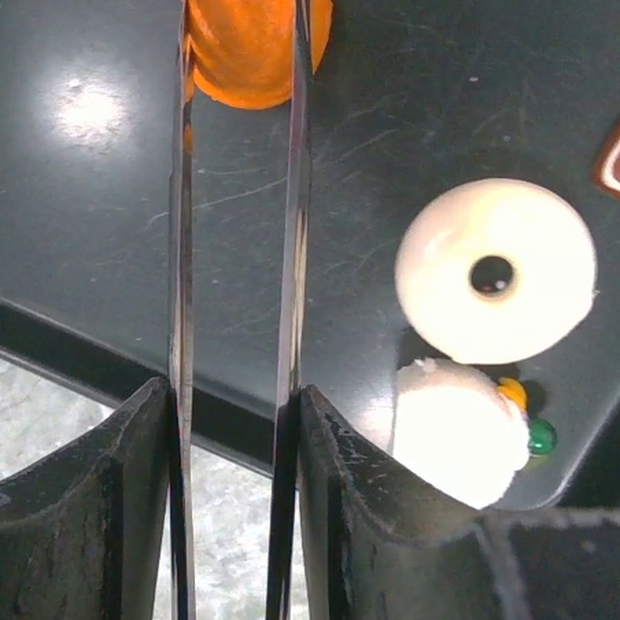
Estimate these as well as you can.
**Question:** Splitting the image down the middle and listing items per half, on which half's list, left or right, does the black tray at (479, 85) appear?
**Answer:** Right

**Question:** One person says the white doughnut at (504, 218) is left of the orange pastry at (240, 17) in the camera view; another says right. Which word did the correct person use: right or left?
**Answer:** Right

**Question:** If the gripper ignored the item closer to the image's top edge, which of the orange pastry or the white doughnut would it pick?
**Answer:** The white doughnut

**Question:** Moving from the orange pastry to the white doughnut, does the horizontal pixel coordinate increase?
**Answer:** Yes

